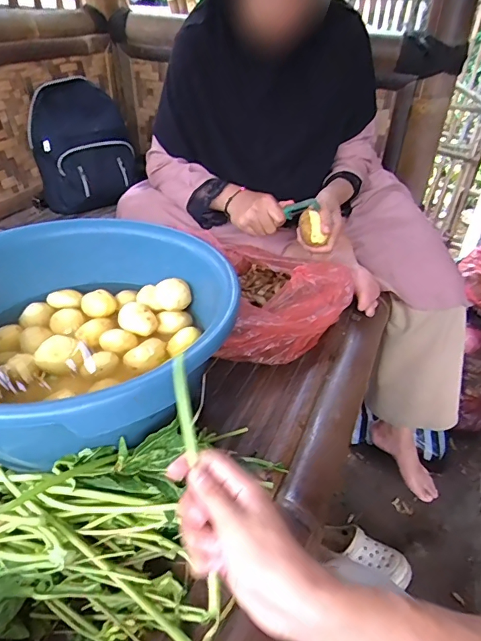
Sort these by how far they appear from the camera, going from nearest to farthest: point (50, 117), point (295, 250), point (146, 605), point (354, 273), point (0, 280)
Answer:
point (146, 605) → point (0, 280) → point (354, 273) → point (295, 250) → point (50, 117)

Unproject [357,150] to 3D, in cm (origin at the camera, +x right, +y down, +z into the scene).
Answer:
(23.5, -34.2, 89.2)

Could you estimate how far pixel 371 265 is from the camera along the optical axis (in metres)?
0.879

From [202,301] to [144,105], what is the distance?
911 mm

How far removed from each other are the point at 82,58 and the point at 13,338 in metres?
0.875

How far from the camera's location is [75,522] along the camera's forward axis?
43.8cm

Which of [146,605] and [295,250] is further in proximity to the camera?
[295,250]

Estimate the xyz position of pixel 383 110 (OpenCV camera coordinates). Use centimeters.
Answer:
(33.6, -49.3, 104.5)

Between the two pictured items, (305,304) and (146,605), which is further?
(305,304)

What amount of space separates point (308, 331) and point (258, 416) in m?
0.161

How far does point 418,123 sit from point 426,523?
97.2cm

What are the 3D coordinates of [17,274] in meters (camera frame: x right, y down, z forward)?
(-0.310, -0.064, 0.616)

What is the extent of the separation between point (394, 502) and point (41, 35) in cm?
142.2

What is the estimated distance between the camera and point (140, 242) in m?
0.641

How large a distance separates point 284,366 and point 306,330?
65 millimetres

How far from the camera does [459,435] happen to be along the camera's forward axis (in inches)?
51.32

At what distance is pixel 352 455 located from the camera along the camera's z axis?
1296 millimetres

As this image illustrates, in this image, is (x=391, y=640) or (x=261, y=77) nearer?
(x=391, y=640)

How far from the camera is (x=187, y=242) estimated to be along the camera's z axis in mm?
624

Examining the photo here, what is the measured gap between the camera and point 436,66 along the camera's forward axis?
94.7 cm

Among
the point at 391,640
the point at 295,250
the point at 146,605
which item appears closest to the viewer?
the point at 391,640

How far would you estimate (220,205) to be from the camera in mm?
826

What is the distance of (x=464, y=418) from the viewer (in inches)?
51.18
